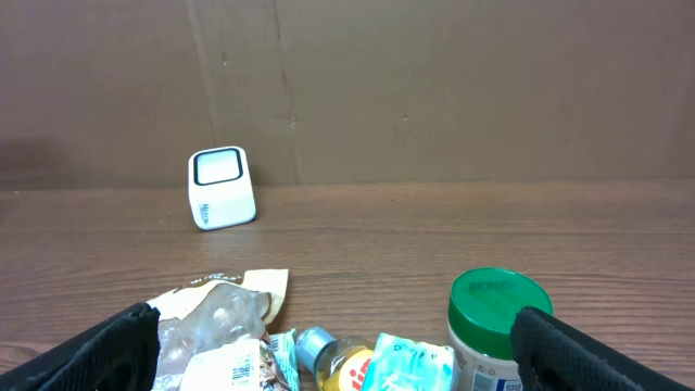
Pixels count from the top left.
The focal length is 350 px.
Give me the side offset to the yellow bottle seen at column 337, row 358, measured from the fingertips. Answer in a sentence.
Answer:
In the left-right direction, the yellow bottle seen at column 337, row 358 is displaced from the claw by 0.6 centimeters left.
How far left/right, up/down and in/out from the fingertips is the packet seen at column 414, row 365? Answer in a sentence.
Answer:
Using the gripper's own axes, the move from the fingertips to the packet seen at column 414, row 365 is 4.1 centimeters right, 11.0 centimeters down and 7.7 centimeters forward.
The yellow bottle seen at column 337, row 358: how far in front of the fingers, along the direction the hand points? Answer in a sentence.
Answer:
Along the tool axis, the yellow bottle seen at column 337, row 358 sits beyond the tool tip by 11.2 centimeters.
